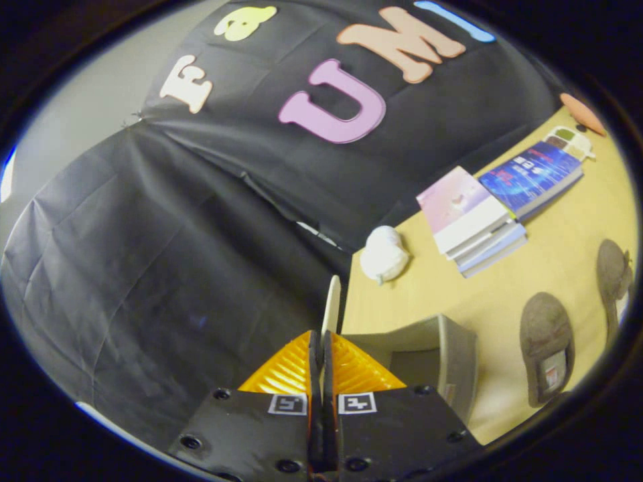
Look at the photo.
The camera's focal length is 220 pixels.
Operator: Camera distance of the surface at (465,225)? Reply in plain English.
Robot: Relative to the camera, the surface at (465,225) sits at a depth of 35.3 cm.
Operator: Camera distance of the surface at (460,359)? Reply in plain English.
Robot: Relative to the camera, the surface at (460,359) sits at a depth of 19.6 cm.
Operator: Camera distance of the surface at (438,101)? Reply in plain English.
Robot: Relative to the camera, the surface at (438,101) sits at a depth of 47.3 cm.
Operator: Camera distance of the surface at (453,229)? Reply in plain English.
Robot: Relative to the camera, the surface at (453,229) sits at a depth of 37.3 cm.
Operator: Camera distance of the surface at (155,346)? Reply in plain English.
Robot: Relative to the camera, the surface at (155,346) sits at a depth of 44.4 cm.
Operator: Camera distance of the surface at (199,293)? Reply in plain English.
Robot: Relative to the camera, the surface at (199,293) sits at a depth of 58.9 cm.
